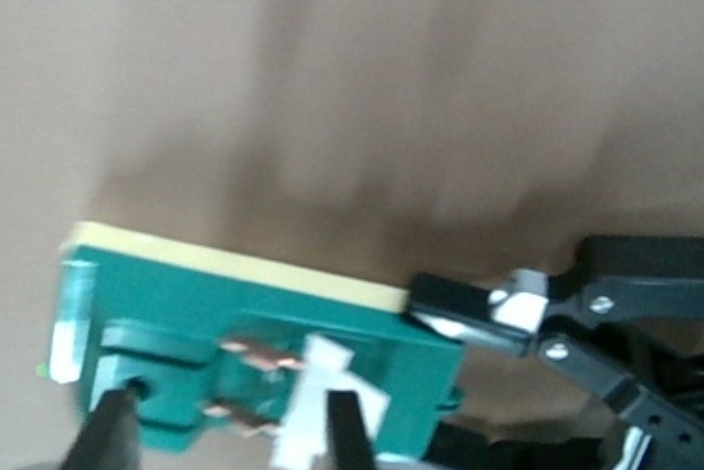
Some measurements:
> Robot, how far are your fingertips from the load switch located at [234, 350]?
~3.8 centimetres
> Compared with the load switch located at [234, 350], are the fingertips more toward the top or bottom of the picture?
bottom
